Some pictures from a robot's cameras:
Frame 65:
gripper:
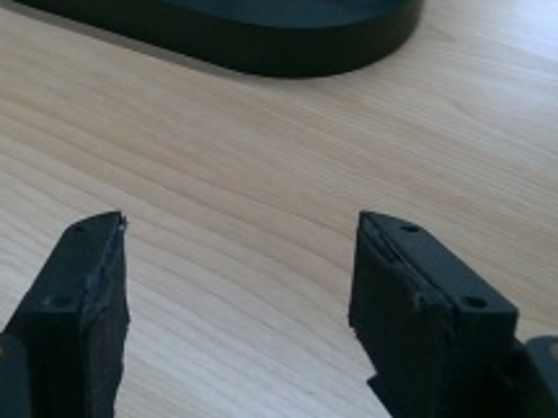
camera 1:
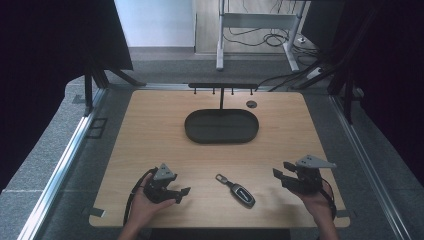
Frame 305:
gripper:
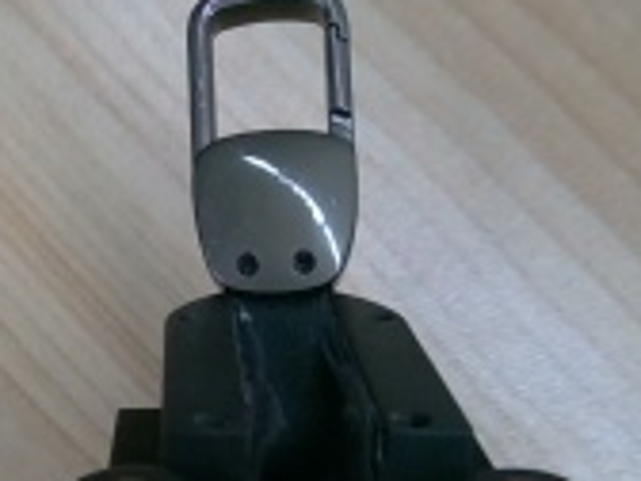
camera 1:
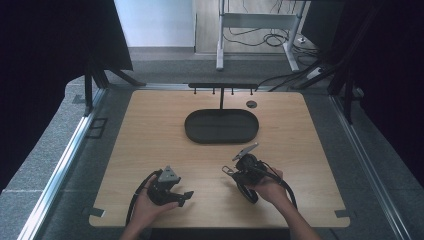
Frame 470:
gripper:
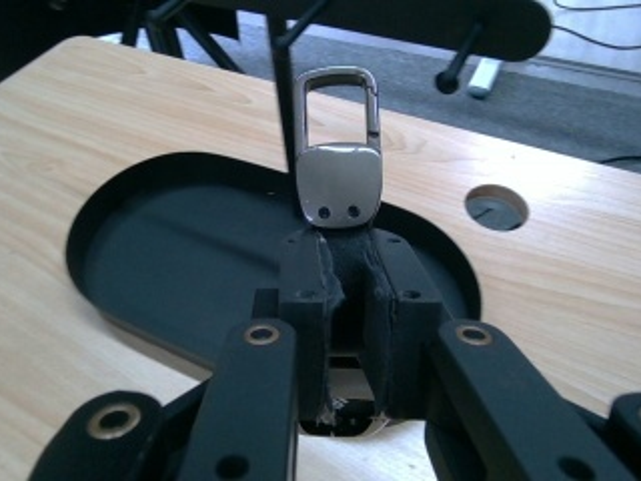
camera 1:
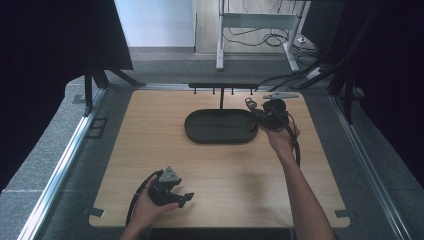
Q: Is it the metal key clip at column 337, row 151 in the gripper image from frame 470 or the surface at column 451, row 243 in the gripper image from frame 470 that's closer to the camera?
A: the metal key clip at column 337, row 151 in the gripper image from frame 470
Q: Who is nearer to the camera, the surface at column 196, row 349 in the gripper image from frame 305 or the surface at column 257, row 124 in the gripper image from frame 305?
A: the surface at column 196, row 349 in the gripper image from frame 305
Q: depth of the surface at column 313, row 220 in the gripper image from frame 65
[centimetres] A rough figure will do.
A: 23 centimetres
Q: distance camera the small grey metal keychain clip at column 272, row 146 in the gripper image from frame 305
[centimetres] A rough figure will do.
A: 8 centimetres
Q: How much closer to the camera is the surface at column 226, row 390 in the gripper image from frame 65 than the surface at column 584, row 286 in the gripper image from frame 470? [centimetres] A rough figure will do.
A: 12 centimetres
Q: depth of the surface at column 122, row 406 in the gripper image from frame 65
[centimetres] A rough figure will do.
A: 18 centimetres
